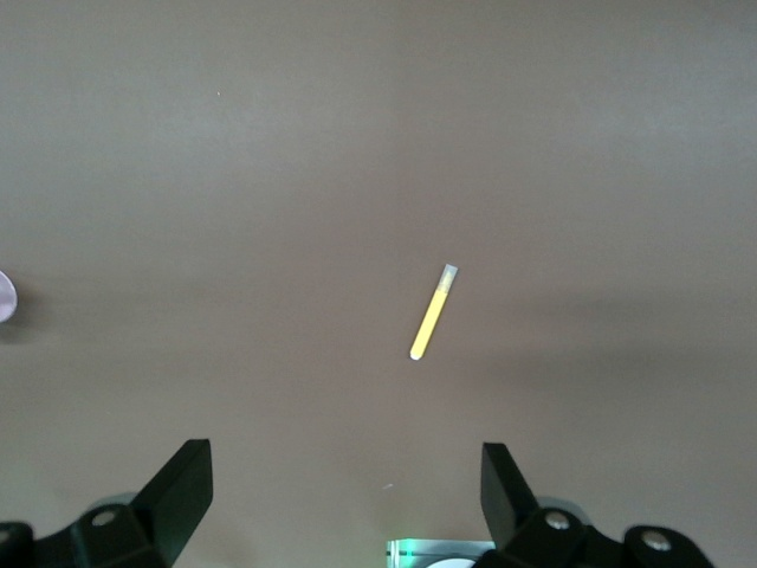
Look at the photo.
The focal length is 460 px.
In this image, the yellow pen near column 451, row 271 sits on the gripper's right.
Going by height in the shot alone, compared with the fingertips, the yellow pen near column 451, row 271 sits higher.
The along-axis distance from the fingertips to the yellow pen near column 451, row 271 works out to 42.1 cm.
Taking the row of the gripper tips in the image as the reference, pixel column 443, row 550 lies below it.
